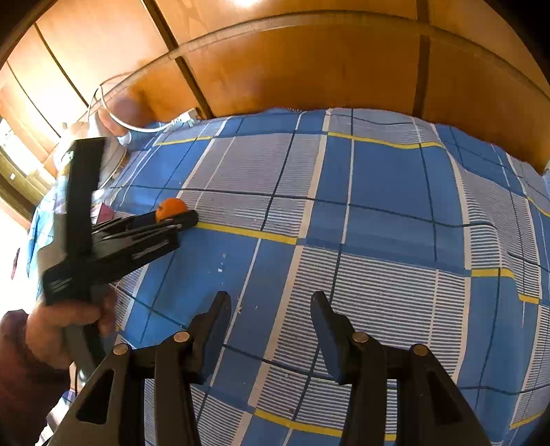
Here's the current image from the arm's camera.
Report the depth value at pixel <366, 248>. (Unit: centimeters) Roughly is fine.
18 cm
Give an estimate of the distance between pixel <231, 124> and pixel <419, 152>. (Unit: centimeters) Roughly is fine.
29 cm
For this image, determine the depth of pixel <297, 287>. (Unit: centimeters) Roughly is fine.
17 cm
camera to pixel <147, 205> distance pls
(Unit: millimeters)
274 mm
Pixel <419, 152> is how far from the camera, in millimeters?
211 mm
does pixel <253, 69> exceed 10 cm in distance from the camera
Yes
